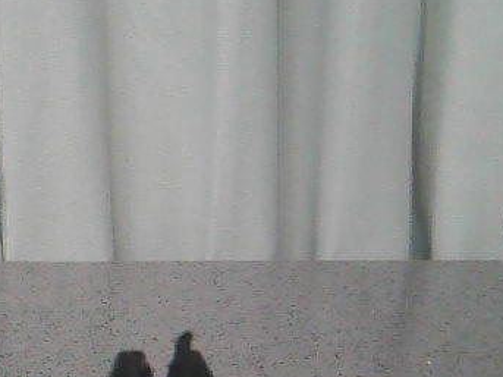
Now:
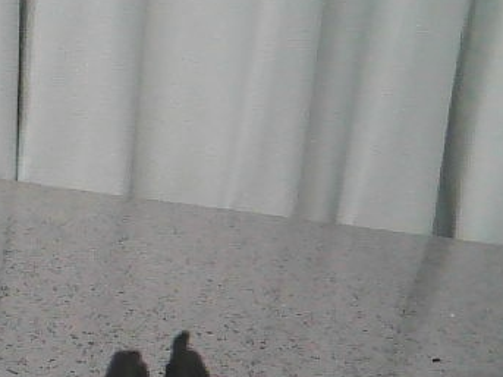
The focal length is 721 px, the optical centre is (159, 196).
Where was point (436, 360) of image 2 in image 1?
out of view
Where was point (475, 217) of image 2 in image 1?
[449, 237]
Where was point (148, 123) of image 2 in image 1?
[123, 188]
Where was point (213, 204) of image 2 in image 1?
[195, 257]
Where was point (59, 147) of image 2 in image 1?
[40, 224]
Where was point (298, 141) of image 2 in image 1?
[269, 189]
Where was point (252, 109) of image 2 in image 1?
[221, 165]
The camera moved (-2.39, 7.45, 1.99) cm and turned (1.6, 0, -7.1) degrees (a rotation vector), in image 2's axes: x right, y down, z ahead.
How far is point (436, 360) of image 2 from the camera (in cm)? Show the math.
Match in image 1: out of view, so can't triangulate
Depth ≈ 42.3 cm
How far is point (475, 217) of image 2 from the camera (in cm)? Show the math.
Match in image 1: (449, 237)
Lens distortion: small
Corrected for the turn = (449, 237) rotated by (-1.6, 0, 7.1) degrees = (441, 293)
Shift in y = 293 - 217 = 76 px
Pixels from centre = 293 - 196 = 97 px
Depth = (focal length × move down - pixels from centre × move ahead) / shift = (721 × 7.45 - 97 × 1.99) / 76 = (5371.45 - 193.03) / 76 = 5178.42 / 76 = 68.1 cm
